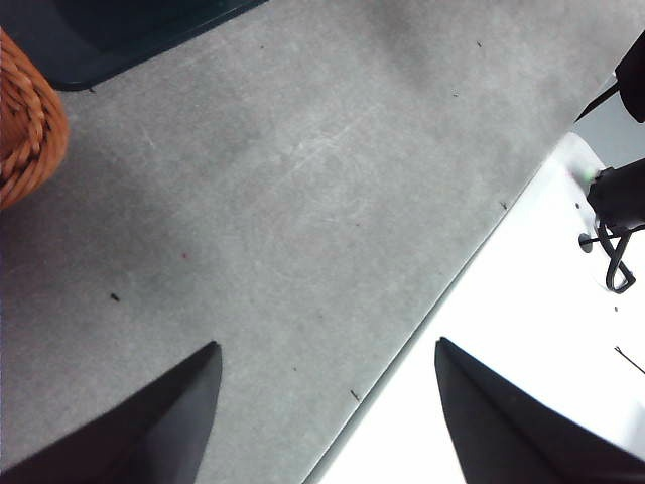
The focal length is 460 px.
What distance is pixel (94, 303) from the camera at, in cm? No need to be exact.
=> 25 centimetres
How far apart are pixel (104, 46) and pixel (186, 113) in real space, point to point, in cm? No need to be exact.
=> 6 centimetres
Can you tell me whether pixel (390, 454) or pixel (559, 230) is closer to the camera?
=> pixel (390, 454)
Is it pixel (432, 351) or pixel (104, 46) that's farther from the camera?
=> pixel (432, 351)
